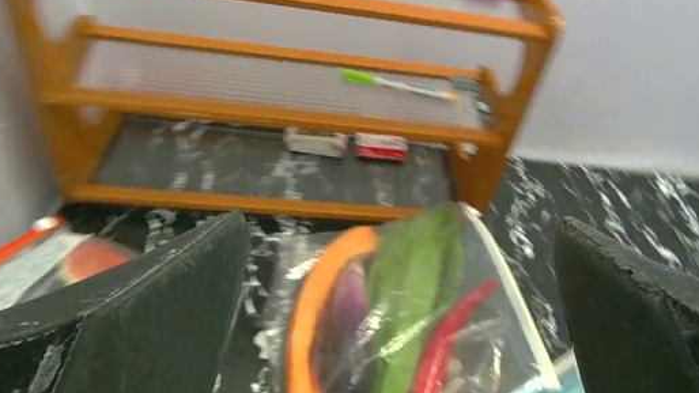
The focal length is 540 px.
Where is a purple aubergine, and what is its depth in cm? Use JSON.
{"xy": [342, 359], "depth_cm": 47.1}
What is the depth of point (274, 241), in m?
0.626
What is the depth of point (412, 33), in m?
0.731
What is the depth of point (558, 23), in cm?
50.6
